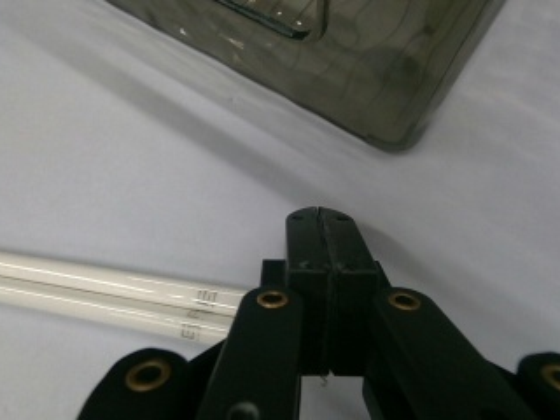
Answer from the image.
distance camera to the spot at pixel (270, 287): 6.9 cm
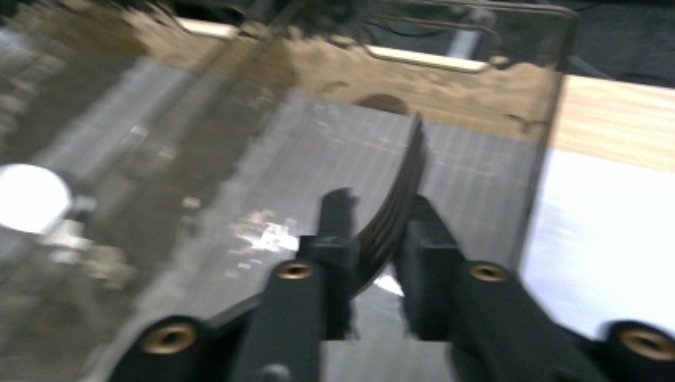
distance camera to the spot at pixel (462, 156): 22.3 cm
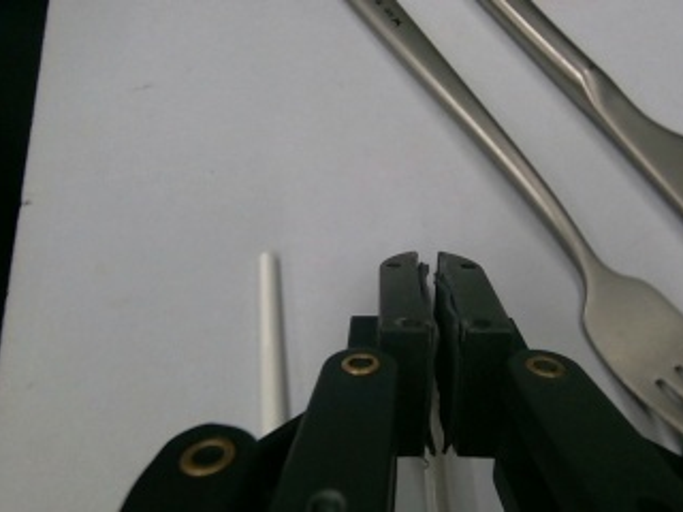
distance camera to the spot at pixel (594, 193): 11.8 cm
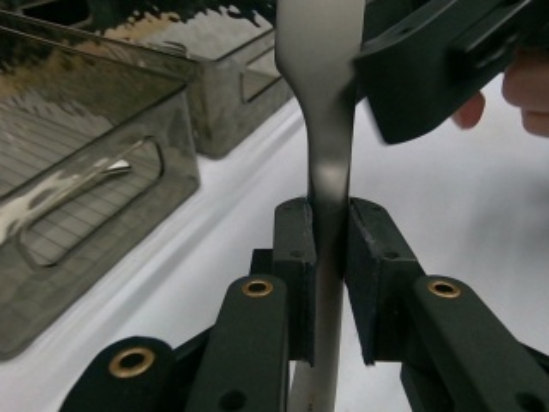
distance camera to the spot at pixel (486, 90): 37.3 cm
